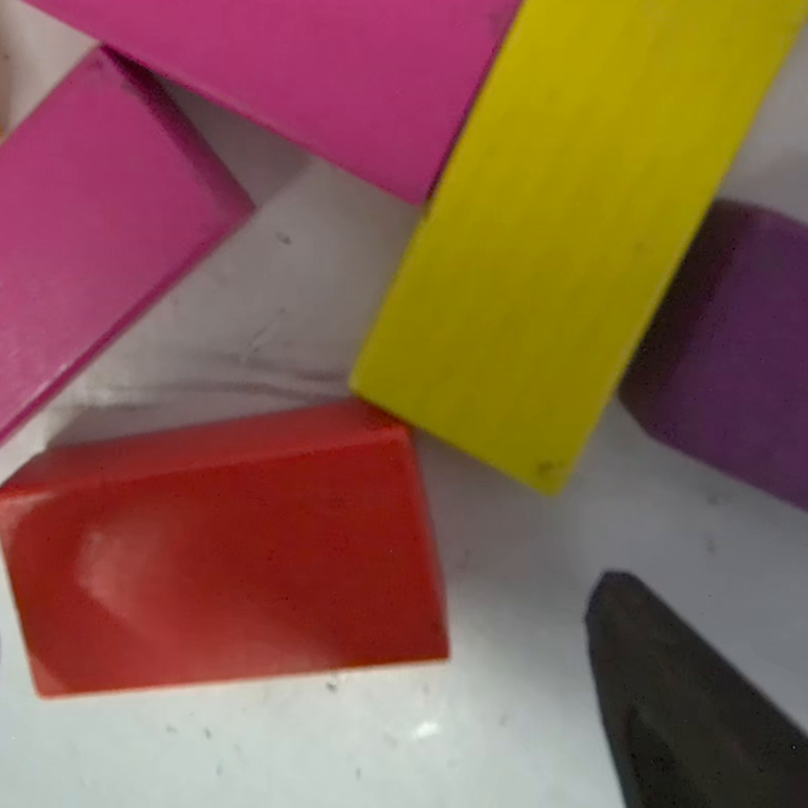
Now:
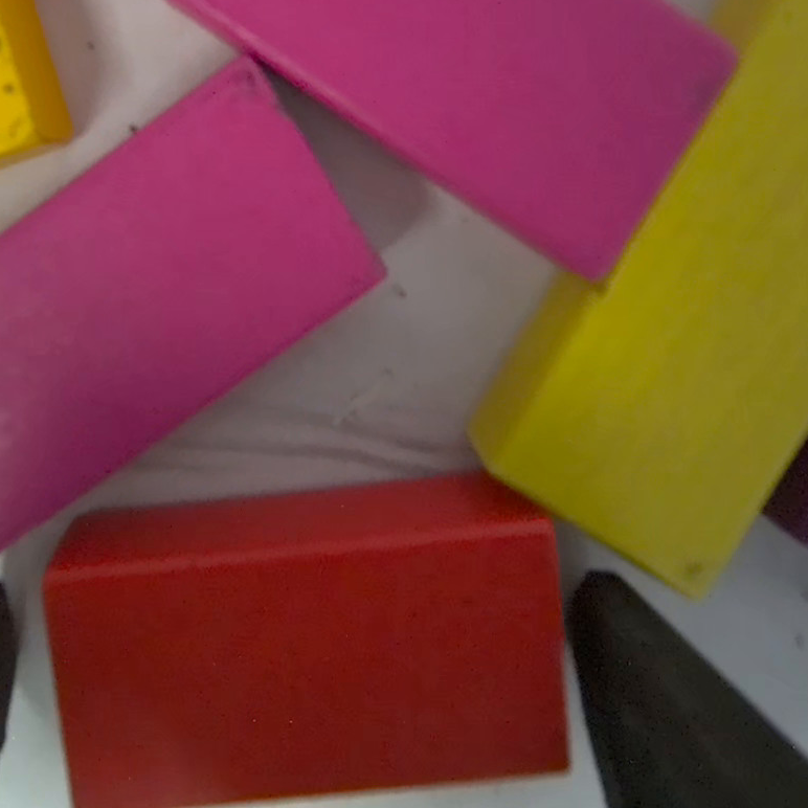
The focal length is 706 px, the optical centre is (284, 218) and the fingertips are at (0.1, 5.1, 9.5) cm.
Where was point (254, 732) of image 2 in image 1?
[175, 623]
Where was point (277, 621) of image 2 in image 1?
[182, 527]
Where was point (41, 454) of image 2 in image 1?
out of view
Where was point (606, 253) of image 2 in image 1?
[425, 180]
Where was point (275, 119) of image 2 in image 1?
[125, 97]
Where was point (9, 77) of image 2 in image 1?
out of view
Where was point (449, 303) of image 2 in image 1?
[328, 244]
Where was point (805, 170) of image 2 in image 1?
[607, 80]
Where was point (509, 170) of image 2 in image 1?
[328, 115]
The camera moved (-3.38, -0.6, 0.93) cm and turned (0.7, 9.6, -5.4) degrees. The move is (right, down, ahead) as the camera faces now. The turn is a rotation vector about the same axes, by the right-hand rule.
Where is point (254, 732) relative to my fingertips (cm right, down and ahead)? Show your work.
Match in image 1: (175, 623)
Lens distortion: small
With the camera's turn undone = (175, 623) rotated by (-0.7, -9.6, 5.4) degrees = (7, 635)
Parallax in x = 7 − 254 = -247 px
Pixels from centre = 7 − 284 = -277 px
Depth = (focal length × move right − pixels from centre × move ahead) ÷ parallax = (706 × (-3.38) − (-277) × 0.93) ÷ (-247) = (-2386.28 − (-257.61)) ÷ (-247) = -2128.67 ÷ (-247) = 8.6 cm
Right of the camera ≈ -0.4 cm
Down from the camera ≈ 5.9 cm
Offset = (right, down, depth) − fingertips = (-0.4, 5.9, 8.6) − (0.1, 5.1, 9.5) = (-0.5, 0.8, -0.9) cm
Between the fingers? yes
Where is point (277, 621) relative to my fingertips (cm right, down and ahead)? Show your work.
Match in image 1: (182, 527)
Lens distortion: small
With the camera's turn undone = (182, 527) rotated by (-0.7, -9.6, 5.4) degrees = (25, 534)
Parallax in x = 25 − 277 = -252 px
Pixels from centre = 25 − 284 = -259 px
Depth = (focal length × move right − pixels from centre × move ahead) ÷ parallax = (706 × (-3.38) − (-259) × 0.93) ÷ (-252) = (-2386.28 − (-240.87)) ÷ (-252) = -2145.41 ÷ (-252) = 8.5 cm
Right of the camera ≈ -0.1 cm
Down from the camera ≈ 4.5 cm
Offset = (right, down, depth) − fingertips = (-0.1, 4.5, 8.5) − (0.1, 5.1, 9.5) = (-0.2, -0.6, -1.0) cm
Between the fingers? yes
